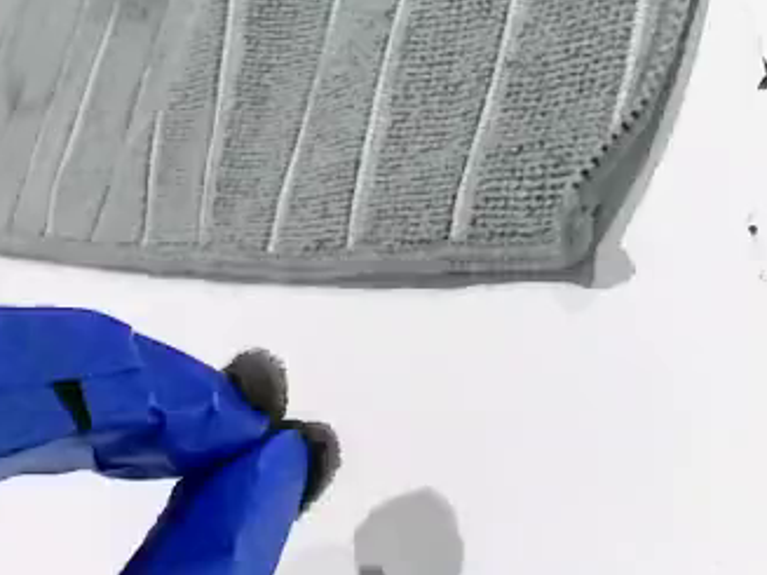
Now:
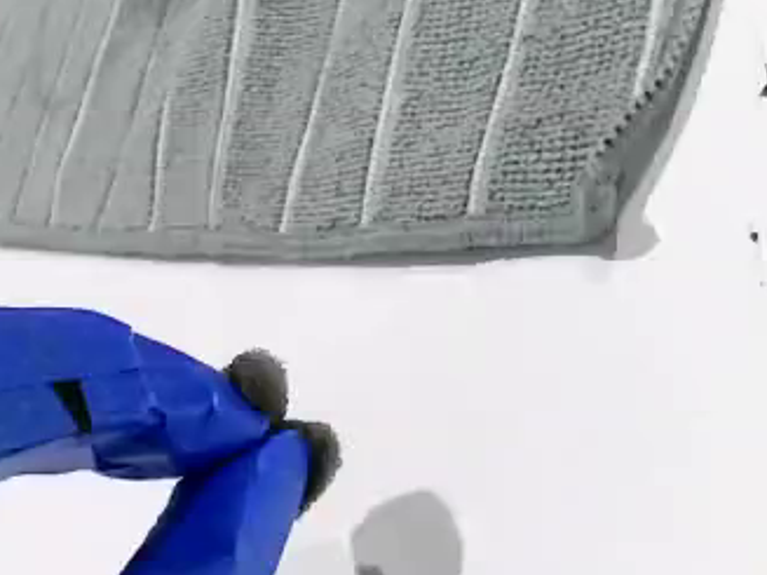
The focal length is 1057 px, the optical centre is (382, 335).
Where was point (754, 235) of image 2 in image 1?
[752, 229]
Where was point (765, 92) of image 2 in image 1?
[762, 85]
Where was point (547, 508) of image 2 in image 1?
[548, 505]
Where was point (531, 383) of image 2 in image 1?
[531, 380]
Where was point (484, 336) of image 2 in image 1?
[483, 334]
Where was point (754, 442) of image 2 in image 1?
[754, 436]
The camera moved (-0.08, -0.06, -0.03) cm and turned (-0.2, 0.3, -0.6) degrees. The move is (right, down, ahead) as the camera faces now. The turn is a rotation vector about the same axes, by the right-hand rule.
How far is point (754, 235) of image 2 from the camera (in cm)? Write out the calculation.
Same point in image 1: (752, 229)
Lens distortion: small
Corrected for the turn = (752, 229) rotated by (0.2, -0.3, 0.6) degrees = (747, 229)
Disparity in x = 747 − 754 = -7 px, too small to triangulate
Depth ≈ 11.8 cm
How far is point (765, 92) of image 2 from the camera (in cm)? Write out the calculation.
Same point in image 1: (762, 85)
Lens distortion: small
Corrected for the turn = (762, 85) rotated by (0.2, -0.3, 0.6) degrees = (759, 86)
Disparity in x = 759 − 765 = -6 px, too small to triangulate
Depth ≈ 12.1 cm
